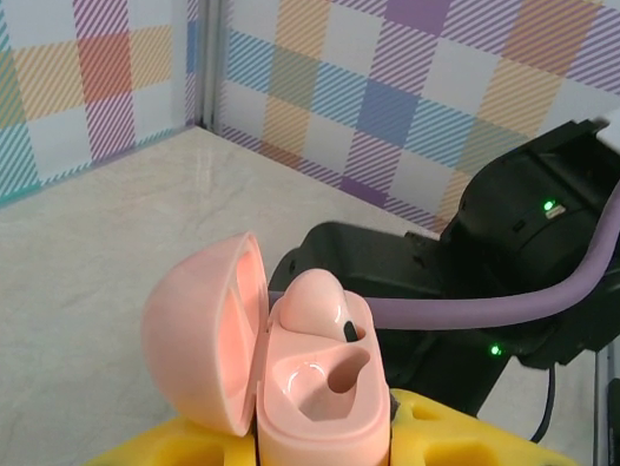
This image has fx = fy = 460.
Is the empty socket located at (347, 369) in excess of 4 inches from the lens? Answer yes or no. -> no
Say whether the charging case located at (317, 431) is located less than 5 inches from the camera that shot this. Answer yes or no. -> yes
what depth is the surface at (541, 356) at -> Seen from the camera, the surface at (541, 356) lies at a depth of 7.4 inches.
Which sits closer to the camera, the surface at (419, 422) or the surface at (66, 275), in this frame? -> In the depth comparison of the surface at (419, 422) and the surface at (66, 275), the closer one is the surface at (419, 422).
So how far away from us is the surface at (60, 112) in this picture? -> The surface at (60, 112) sits 24.9 inches from the camera.
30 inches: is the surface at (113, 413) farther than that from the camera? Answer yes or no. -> no
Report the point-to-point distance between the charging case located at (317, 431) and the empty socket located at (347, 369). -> The estimated distance from the empty socket located at (347, 369) to the charging case located at (317, 431) is 0.7 inches.
